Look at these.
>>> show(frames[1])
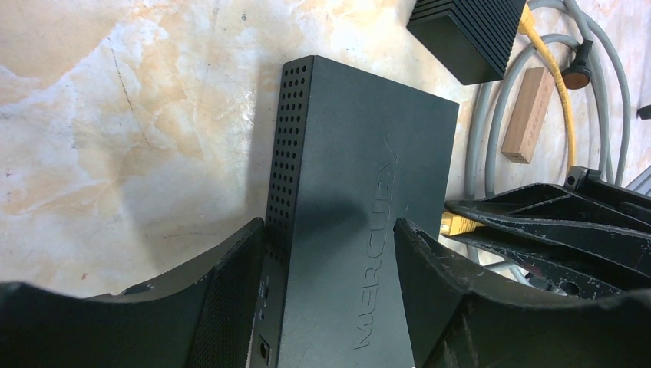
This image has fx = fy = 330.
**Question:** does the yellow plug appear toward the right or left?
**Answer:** right

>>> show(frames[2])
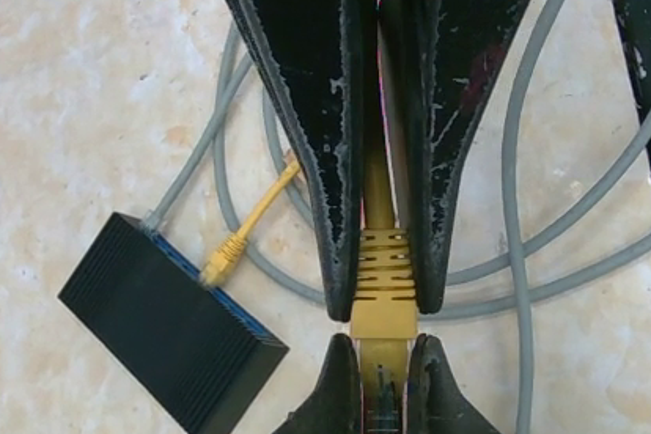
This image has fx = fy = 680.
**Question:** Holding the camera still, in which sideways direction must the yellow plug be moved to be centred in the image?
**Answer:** right

